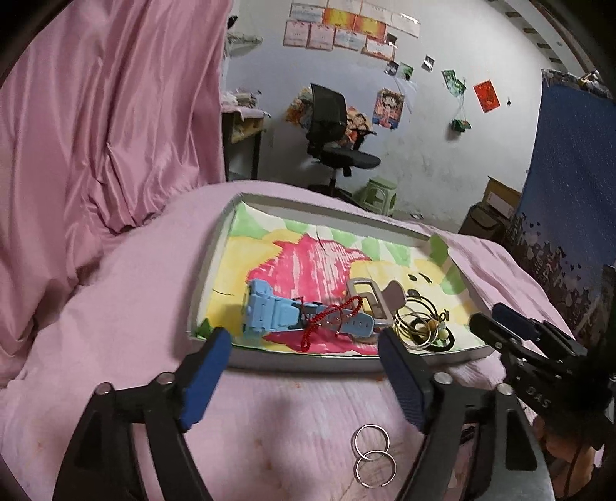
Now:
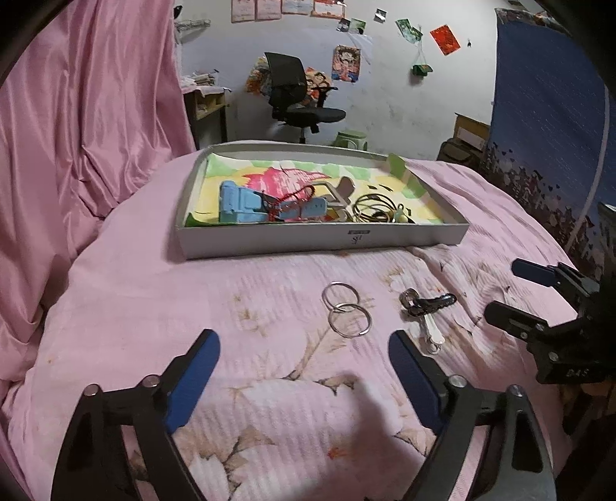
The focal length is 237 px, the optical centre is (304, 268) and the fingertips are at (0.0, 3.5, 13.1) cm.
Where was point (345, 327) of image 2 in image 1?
[369, 478]
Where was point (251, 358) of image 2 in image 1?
out of view
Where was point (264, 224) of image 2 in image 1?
[298, 354]
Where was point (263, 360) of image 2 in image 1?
out of view
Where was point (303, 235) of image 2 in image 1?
[338, 364]
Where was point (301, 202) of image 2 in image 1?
[344, 318]
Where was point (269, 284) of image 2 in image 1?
[296, 427]
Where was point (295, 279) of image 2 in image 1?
[324, 420]
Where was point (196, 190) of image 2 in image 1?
[217, 260]
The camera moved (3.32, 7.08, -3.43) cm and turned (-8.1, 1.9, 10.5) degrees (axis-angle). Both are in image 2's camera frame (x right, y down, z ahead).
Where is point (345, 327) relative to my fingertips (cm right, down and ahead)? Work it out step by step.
Same point in image 1: (369, 478)
Lens distortion: too large to triangulate
Estimated depth ≈ 15.8 cm
Right of the camera ≈ 2.9 cm
Down from the camera ≈ 4.1 cm
From the fingertips = (right, down, depth) - fingertips = (2.9, 4.1, 15.8) - (0.0, 3.5, 13.1) = (2.9, 0.6, 2.7) cm
If I closed now, would that point be between the fingertips? no
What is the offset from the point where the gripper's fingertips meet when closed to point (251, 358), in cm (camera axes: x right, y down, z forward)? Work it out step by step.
Same point in image 1: out of view, so can't triangulate
Estimated depth ≈ 12.4 cm
Right of the camera ≈ -3.0 cm
Down from the camera ≈ 5.0 cm
From the fingertips = (right, down, depth) - fingertips = (-3.0, 5.0, 12.4) - (0.0, 3.5, 13.1) = (-3.0, 1.5, -0.7) cm
If I closed now, would that point be between the fingertips? maybe
